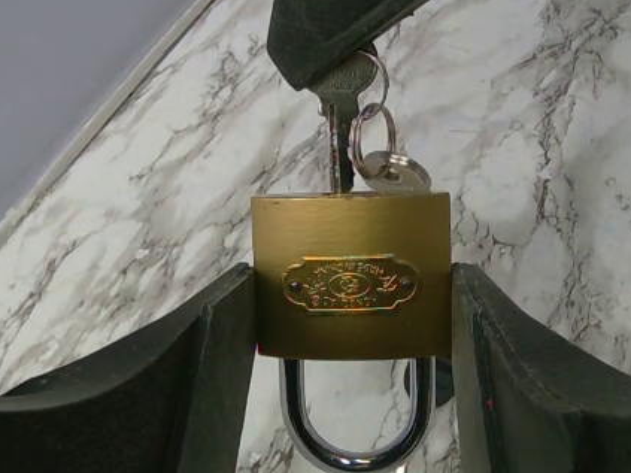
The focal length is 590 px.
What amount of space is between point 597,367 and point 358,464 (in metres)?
0.083

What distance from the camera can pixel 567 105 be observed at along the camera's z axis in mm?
351

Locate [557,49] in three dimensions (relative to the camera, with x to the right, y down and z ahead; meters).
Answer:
(0.165, -0.128, 0.378)

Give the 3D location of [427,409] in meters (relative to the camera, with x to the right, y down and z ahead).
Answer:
(0.029, 0.044, 0.149)

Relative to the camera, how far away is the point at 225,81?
51.2 centimetres

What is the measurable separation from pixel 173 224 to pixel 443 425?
0.812 ft

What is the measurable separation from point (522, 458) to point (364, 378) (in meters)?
0.237

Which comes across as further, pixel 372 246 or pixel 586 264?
pixel 586 264

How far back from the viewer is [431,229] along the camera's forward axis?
135 millimetres

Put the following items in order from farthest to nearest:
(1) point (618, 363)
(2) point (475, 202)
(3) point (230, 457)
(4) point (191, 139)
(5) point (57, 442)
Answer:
(4) point (191, 139) > (2) point (475, 202) > (1) point (618, 363) > (3) point (230, 457) > (5) point (57, 442)

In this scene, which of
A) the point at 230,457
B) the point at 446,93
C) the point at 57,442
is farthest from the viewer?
the point at 446,93

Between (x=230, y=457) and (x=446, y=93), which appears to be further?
(x=446, y=93)

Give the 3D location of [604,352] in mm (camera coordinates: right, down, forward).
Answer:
(137, 55, 266)

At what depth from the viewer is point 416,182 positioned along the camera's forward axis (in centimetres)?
14.6

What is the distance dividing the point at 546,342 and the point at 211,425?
61 millimetres

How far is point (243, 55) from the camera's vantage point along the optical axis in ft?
1.716

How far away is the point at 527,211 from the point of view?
32.3cm

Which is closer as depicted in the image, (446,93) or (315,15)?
(315,15)

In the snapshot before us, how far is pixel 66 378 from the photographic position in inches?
3.31

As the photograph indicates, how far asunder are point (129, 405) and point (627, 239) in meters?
0.283

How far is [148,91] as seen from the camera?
55.2cm

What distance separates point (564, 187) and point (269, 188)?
0.200 m

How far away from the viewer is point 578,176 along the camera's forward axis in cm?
32.0
